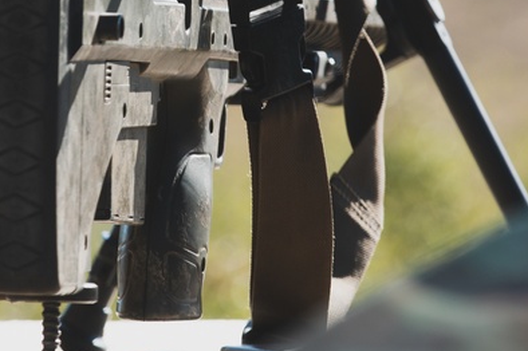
The pistol grip at 169,248 or the bipod leg at 450,81: which one is nearer the camera?
That's the pistol grip.

From the camera, how far is point 43,26?
I'd estimate 96.4 cm.

Estimate the distance that separates the bipod leg at 450,81 and the pistol grip at 169,248.
My estimate is 25.4 cm.

Depth estimate for point 300,304, please.
Close to 111.6 cm.

What's the straight distance from point 27,35 over to point 300,304?
Close to 21.8 cm.

From where this photo was taken, how far away is point 27,35?
I'd estimate 96.5 cm.

the depth at point 308,200?
The depth is 110.5 cm.

